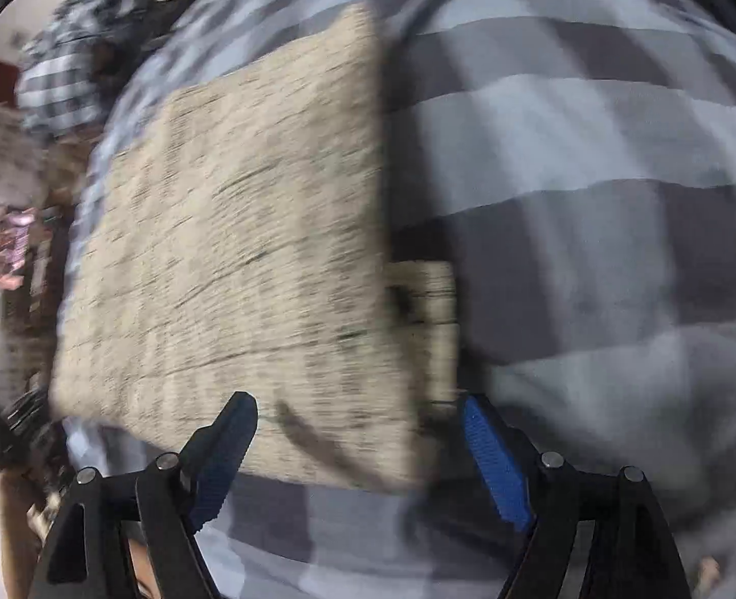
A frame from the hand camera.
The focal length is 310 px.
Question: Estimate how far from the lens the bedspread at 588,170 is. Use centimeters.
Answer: 13.2 centimeters

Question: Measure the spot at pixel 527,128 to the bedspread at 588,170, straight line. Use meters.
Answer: 0.043 meters

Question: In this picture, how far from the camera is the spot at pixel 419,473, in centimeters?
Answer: 12.1 centimeters

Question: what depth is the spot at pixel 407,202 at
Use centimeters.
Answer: 16.9 centimeters

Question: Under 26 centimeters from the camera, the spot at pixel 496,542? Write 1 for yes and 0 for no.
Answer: 1

